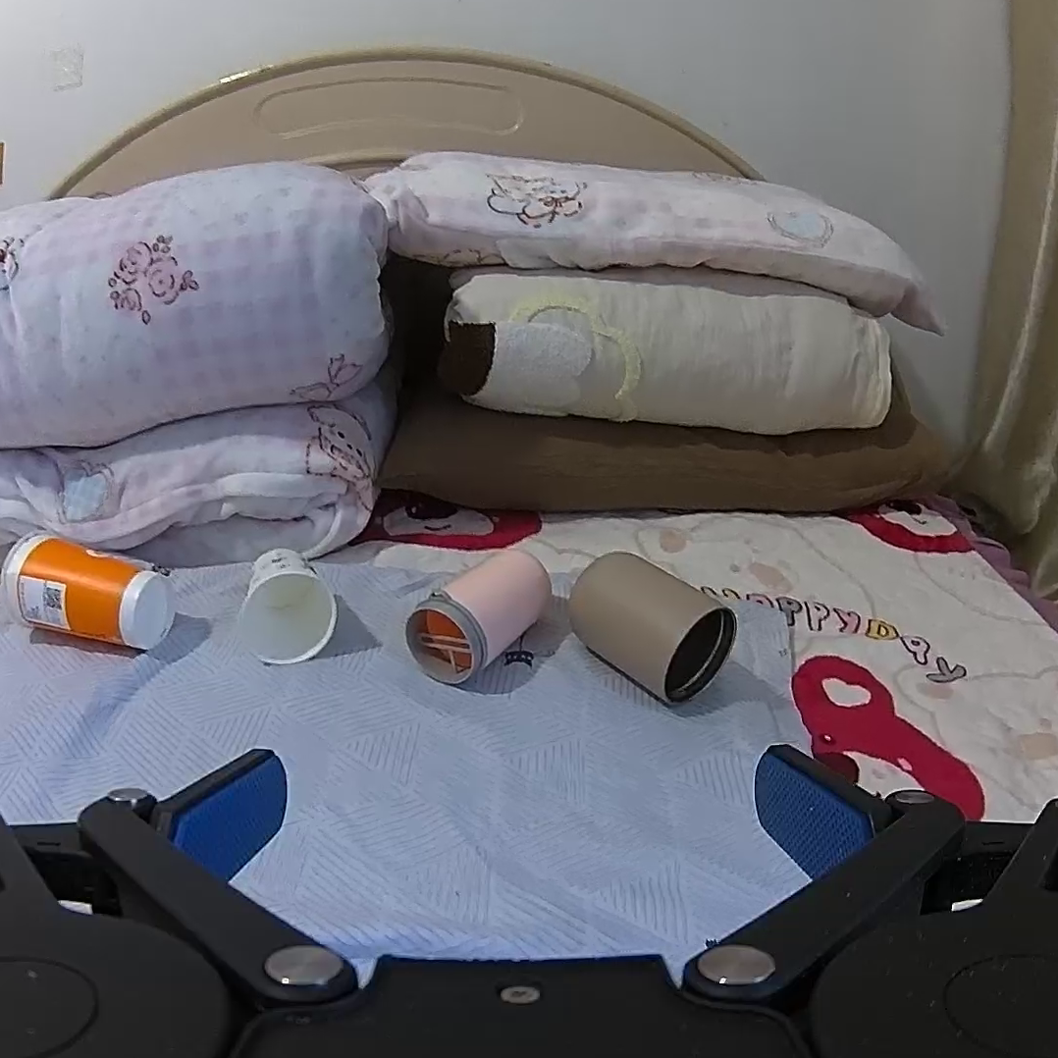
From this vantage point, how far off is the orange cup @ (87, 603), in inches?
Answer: The orange cup @ (87, 603) sits about 18.6 inches away.
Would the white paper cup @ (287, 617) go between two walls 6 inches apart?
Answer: yes
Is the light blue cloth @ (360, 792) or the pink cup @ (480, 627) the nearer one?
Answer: The light blue cloth is closest.
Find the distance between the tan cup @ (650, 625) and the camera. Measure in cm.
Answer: The camera is 46.1 centimetres from the tan cup @ (650, 625).
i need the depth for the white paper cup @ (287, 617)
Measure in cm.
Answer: About 49.5 centimetres from the camera.
